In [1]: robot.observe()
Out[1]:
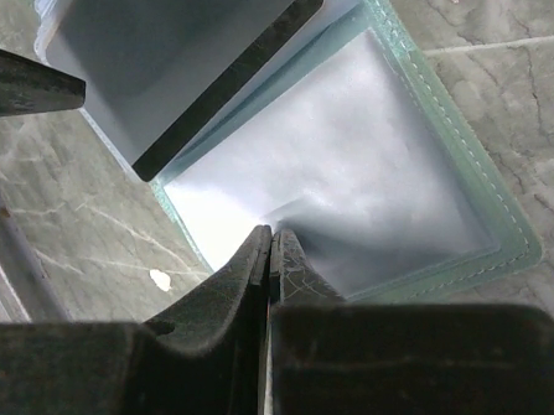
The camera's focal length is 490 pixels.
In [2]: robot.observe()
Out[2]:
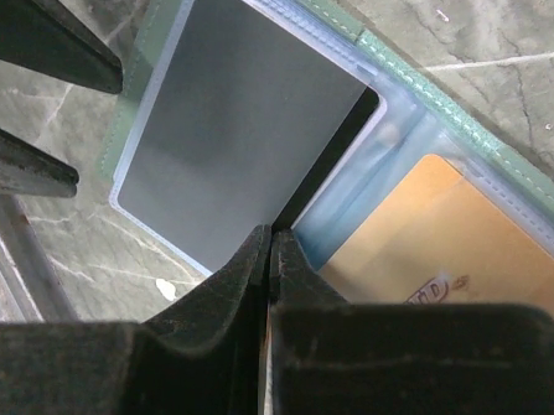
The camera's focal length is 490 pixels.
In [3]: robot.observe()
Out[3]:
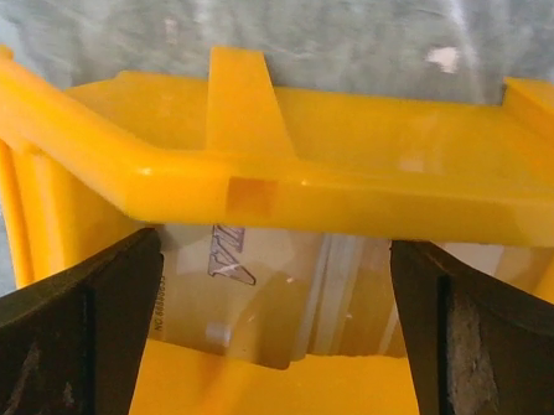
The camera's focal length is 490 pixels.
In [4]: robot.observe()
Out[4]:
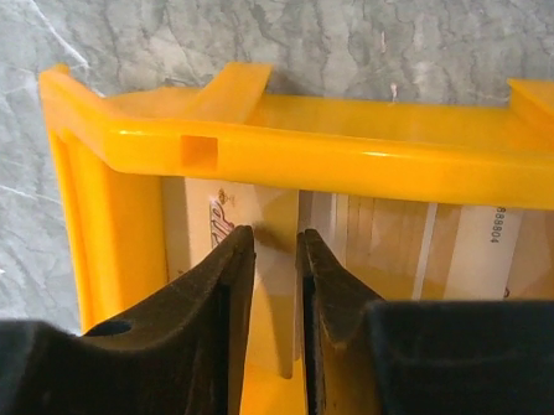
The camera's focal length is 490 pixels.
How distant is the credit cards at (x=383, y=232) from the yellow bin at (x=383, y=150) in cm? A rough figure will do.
9 cm.
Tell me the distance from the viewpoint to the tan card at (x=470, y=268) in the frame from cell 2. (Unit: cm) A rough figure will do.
12 cm.
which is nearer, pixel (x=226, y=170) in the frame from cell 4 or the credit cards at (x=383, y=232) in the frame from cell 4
Pixel (x=226, y=170) in the frame from cell 4.
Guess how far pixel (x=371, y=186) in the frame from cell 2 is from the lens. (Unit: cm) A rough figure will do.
13 cm.
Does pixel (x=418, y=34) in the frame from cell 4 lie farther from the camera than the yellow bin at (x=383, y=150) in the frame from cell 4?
Yes.
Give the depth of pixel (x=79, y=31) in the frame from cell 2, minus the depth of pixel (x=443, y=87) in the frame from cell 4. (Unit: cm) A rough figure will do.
-3 cm.
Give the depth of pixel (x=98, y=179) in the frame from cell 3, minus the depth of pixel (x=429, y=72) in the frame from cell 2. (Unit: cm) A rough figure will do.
-4 cm.
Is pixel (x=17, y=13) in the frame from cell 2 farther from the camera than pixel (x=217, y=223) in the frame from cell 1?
No.
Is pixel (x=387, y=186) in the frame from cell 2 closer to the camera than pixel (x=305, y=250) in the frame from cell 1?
Yes.
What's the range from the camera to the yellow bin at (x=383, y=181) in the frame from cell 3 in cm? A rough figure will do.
8 cm.
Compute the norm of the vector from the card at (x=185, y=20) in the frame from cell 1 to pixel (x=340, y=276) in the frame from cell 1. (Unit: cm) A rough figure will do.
9 cm.
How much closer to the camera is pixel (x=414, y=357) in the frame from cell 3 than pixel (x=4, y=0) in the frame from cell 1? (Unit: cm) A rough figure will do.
6 cm.
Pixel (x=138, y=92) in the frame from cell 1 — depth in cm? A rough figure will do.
15 cm.
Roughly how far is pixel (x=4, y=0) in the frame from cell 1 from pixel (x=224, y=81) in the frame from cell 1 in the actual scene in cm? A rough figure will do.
11 cm.
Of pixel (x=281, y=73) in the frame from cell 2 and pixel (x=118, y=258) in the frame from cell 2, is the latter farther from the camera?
Yes.
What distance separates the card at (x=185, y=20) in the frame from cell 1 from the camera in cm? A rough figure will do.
13 cm.
